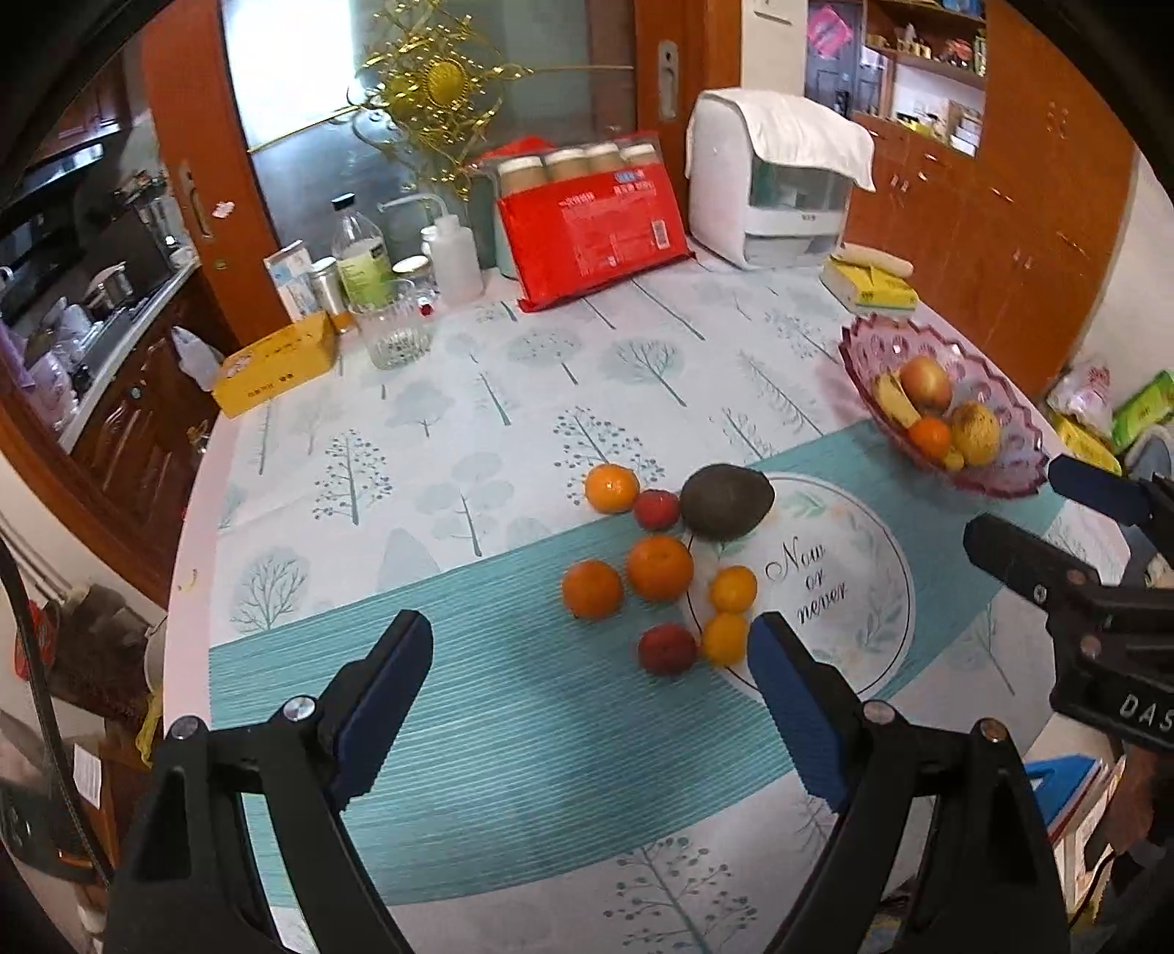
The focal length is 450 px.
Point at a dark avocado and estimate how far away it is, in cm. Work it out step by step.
Pixel: (727, 501)
Opposite edges: (717, 542), (732, 464)
Apparent span = sqrt((732 - 717)**2 + (542 - 464)**2) = 79 px
True span ~ 5.6 cm
Distance from the camera = focal length * true span / apparent span = 450 * 5.6 / 79 = 31.9 cm
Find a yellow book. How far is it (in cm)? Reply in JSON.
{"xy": [870, 287], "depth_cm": 51.2}
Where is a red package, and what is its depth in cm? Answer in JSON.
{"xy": [595, 228], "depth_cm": 50.9}
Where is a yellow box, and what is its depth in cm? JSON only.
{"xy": [276, 364], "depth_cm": 47.1}
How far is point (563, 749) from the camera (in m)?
0.251
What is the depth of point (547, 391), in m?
0.452
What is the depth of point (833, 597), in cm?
30.0
